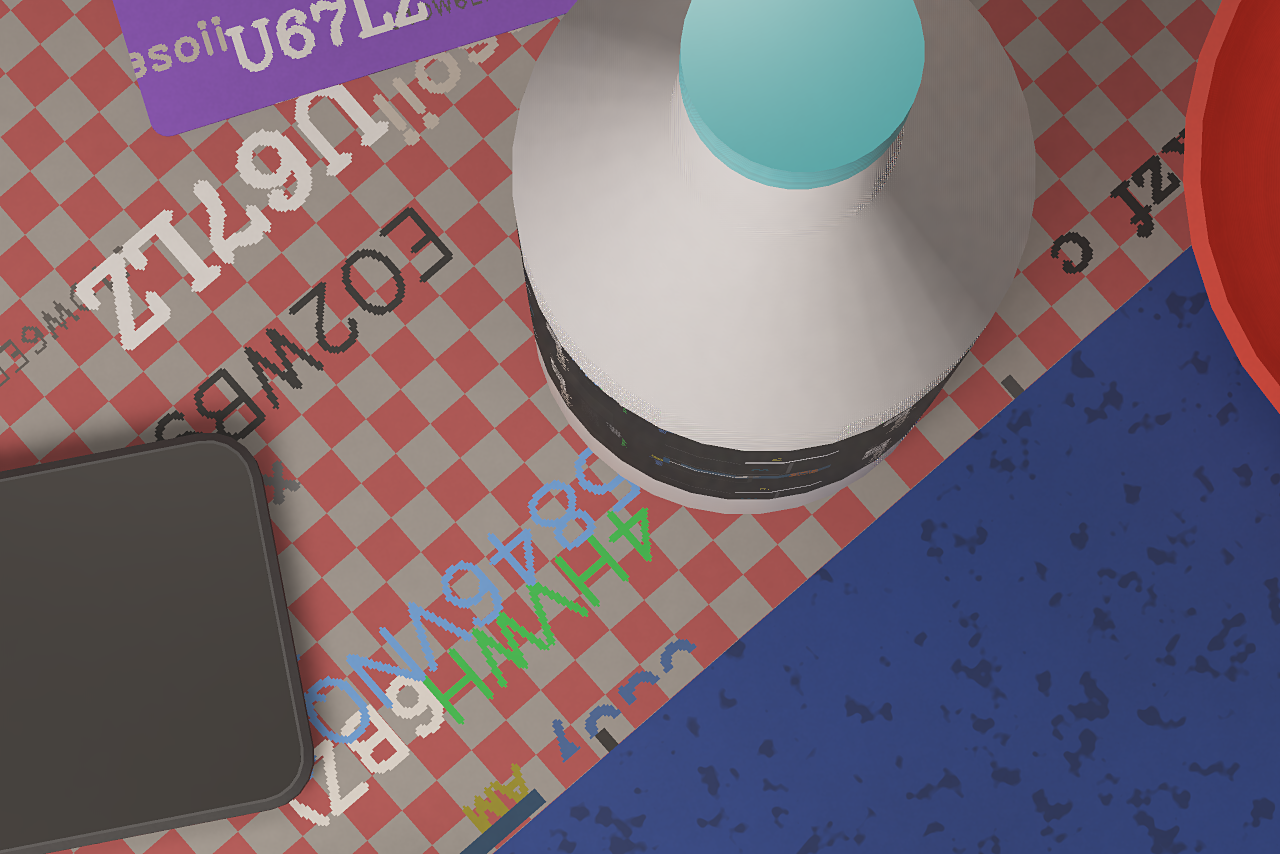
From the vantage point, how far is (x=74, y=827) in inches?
36.38

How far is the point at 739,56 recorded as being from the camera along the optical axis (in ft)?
2.10

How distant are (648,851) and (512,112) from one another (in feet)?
0.44

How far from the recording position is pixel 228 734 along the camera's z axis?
92.5cm

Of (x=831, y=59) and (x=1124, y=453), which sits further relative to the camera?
(x=1124, y=453)

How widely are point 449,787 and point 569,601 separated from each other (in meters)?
0.04

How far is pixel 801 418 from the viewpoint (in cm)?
74.8

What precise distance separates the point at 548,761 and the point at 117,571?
0.08 metres

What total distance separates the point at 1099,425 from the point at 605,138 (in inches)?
9.30

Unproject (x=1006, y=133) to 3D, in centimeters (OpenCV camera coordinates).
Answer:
(5.2, -4.2, 74.4)

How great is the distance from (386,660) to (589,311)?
7.99 inches

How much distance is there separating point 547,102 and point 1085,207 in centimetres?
21.8

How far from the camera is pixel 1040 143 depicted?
3.093ft

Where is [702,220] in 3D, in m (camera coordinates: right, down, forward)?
(0.008, -0.028, 0.706)

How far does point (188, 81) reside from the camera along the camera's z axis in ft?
3.09

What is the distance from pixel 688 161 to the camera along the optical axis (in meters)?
0.69

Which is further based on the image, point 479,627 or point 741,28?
point 479,627

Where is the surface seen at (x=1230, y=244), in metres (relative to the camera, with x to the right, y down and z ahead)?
(0.104, -0.032, 0.917)

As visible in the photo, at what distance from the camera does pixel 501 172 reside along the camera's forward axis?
0.94 meters

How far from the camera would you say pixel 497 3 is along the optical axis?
944 mm
